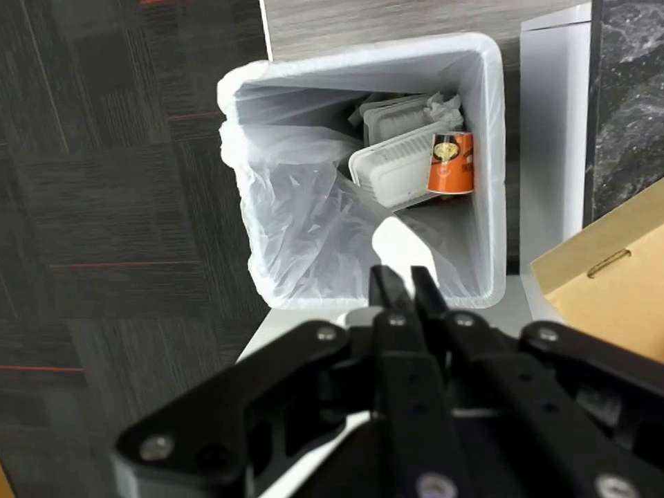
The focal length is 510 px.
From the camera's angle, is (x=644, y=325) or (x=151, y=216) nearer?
(x=644, y=325)

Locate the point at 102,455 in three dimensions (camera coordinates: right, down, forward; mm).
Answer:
(-1055, 950, 2287)

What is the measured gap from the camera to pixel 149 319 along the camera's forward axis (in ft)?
6.26

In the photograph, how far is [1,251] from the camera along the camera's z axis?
6.416 feet

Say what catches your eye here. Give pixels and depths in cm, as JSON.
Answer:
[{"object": "orange container", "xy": [451, 169], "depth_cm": 98.2}, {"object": "crumpled white scrap", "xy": [445, 113], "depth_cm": 108.2}, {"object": "bin", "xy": [495, 227], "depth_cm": 70.6}]

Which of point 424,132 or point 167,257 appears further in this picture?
point 167,257

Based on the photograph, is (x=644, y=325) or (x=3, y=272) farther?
(x=3, y=272)

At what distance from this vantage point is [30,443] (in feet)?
7.83

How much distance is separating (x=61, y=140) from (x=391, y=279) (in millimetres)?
1848

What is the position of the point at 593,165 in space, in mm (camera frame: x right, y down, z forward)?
(250, -80, 498)

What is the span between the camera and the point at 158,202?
1700 millimetres

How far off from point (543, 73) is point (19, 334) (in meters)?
2.20

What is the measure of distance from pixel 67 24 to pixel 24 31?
0.17 m

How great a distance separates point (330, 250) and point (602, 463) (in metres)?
0.78

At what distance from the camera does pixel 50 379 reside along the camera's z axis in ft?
7.13

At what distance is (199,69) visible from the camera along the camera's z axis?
1.49 m

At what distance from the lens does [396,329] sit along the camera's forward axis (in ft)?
0.41

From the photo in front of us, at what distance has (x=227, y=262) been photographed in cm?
172.9
